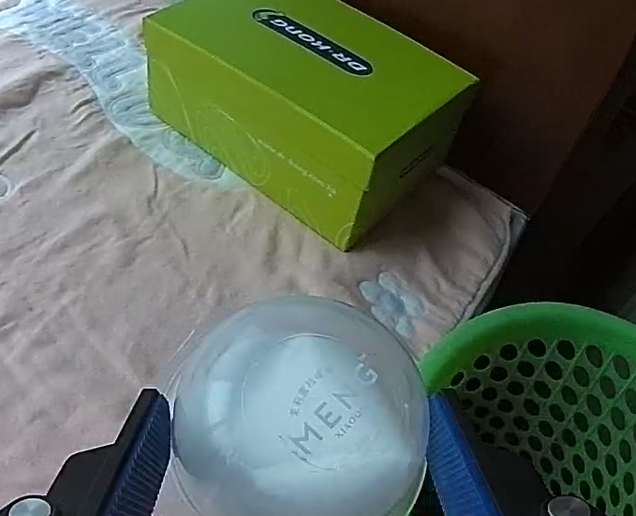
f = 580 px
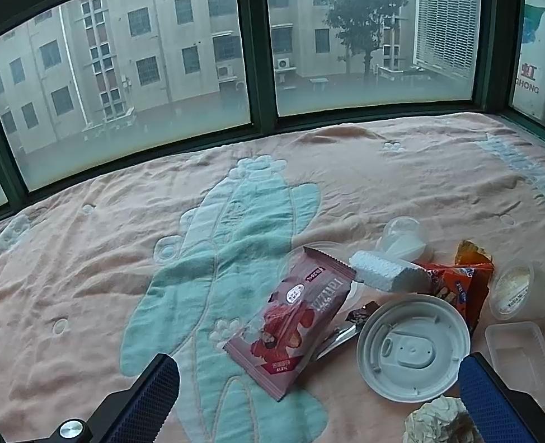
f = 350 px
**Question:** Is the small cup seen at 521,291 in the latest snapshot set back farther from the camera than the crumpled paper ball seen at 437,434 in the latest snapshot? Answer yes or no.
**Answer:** Yes.

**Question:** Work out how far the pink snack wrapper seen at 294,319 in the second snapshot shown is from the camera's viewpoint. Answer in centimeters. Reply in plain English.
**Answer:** 28.7 centimetres from the camera.

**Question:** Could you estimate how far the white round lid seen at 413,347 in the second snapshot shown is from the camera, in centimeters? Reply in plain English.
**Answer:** Approximately 26.1 centimetres.

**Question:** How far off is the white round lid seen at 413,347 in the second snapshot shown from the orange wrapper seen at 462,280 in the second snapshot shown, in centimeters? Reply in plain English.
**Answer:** My estimate is 7.6 centimetres.

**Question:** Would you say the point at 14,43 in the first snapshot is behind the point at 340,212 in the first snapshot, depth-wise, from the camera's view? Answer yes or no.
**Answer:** Yes.

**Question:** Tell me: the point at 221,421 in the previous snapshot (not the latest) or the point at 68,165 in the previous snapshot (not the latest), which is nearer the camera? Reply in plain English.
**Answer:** The point at 221,421 in the previous snapshot (not the latest) is nearer.

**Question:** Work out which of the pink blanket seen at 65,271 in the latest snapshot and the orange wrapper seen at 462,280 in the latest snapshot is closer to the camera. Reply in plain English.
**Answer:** Closer: the orange wrapper

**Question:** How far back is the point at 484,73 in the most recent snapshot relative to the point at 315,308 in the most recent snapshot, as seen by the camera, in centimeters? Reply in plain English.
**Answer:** Something like 46.2 centimetres.

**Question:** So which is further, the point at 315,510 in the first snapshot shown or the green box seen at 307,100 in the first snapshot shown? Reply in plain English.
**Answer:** The green box seen at 307,100 in the first snapshot shown is more distant.

